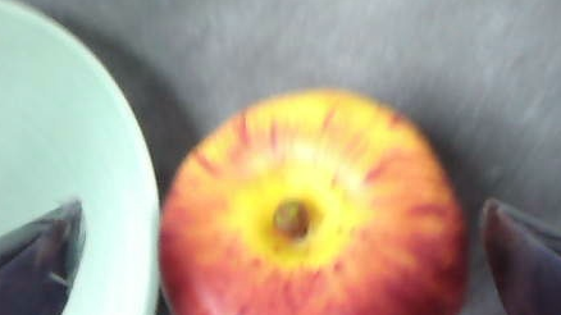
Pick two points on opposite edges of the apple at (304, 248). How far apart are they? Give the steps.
Physical span ≈ 6.2 cm
Endpoints: (160, 248), (465, 248)
Span in pixels = 465 - 160 = 305 px
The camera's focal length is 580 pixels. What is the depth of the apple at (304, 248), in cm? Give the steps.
Distance from the camera = focal length × physical span / span in pixels = 580 × 6.2 / 305 = 11.8 cm
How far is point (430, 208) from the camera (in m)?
0.111
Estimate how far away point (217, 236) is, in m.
0.116
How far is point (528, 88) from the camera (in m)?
0.188
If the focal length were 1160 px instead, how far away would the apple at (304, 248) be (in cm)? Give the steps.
Distance from the camera = focal length × physical span / span in pixels = 1160 × 6.2 / 305 = 23.6 cm
